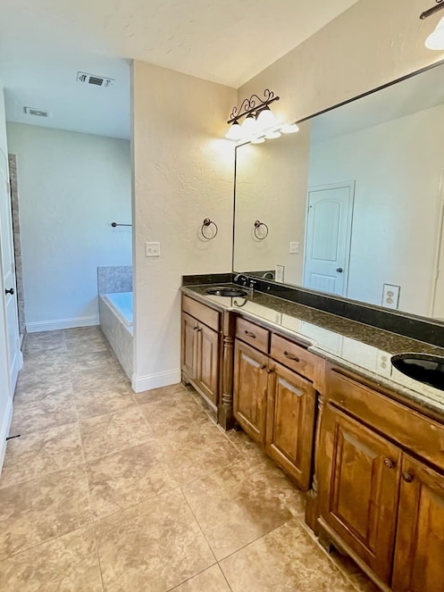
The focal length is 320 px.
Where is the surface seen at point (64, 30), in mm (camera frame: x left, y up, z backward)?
(1016, 1719, -1963)

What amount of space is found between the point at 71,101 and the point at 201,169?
1.62 metres

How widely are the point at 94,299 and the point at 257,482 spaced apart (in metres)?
3.50

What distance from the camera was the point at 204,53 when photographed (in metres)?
2.21

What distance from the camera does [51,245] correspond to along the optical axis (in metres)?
4.18

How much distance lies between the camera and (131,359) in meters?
2.96

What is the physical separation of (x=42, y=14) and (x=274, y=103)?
63.1 inches

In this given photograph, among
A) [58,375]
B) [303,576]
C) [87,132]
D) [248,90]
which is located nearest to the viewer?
[303,576]

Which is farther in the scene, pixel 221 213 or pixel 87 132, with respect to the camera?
pixel 87 132

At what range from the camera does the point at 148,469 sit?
2.01 metres

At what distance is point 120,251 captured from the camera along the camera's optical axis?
4.64 m

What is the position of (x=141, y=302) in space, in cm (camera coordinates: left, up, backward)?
(67, -4, -273)

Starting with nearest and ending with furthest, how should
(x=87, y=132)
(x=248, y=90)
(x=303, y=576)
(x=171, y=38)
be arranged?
(x=303, y=576)
(x=171, y=38)
(x=248, y=90)
(x=87, y=132)

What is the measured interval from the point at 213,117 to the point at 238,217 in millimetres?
895

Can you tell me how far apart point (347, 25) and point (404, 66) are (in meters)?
0.50

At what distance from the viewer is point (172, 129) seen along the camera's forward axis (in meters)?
2.57

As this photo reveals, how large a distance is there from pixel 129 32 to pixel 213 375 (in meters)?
2.39

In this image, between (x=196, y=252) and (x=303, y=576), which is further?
(x=196, y=252)

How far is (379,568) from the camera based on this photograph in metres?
1.27

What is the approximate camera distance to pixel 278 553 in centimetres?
153

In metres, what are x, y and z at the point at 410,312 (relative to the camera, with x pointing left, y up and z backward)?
(-0.98, -0.08, -1.70)

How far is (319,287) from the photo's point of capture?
2.24m

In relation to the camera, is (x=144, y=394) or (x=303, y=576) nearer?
(x=303, y=576)
